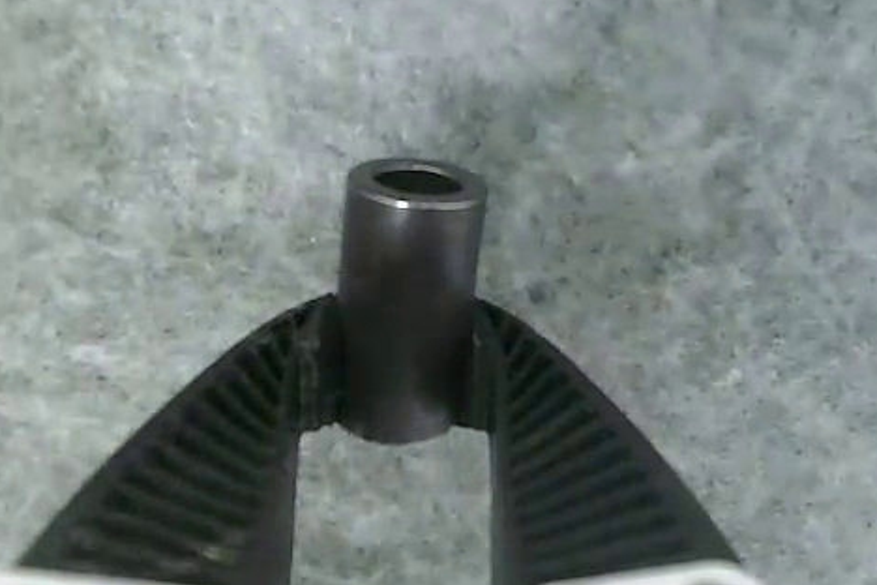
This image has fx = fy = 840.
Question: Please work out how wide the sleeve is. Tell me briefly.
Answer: Width-wise, the sleeve comes in at 2.0 cm.

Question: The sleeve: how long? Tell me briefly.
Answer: The actual length of the sleeve is close to 4.0 cm.

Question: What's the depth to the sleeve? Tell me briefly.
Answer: Seen from the camera, the sleeve lies at a depth of 11.2 cm.

